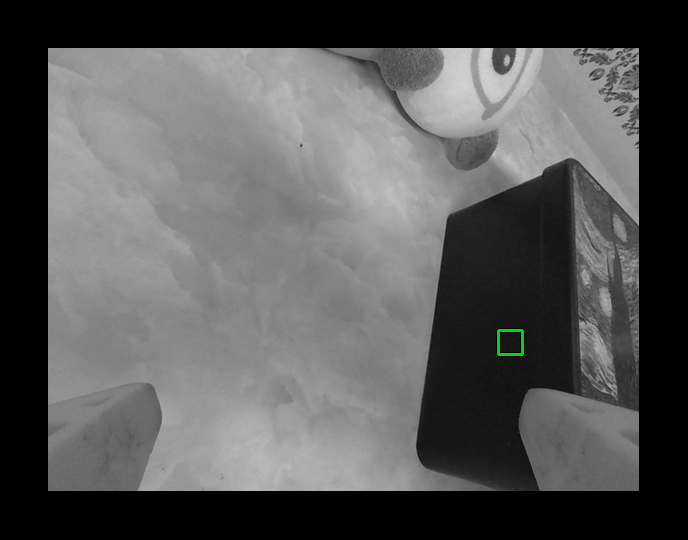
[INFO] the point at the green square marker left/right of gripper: right
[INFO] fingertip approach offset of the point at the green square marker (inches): 3.1
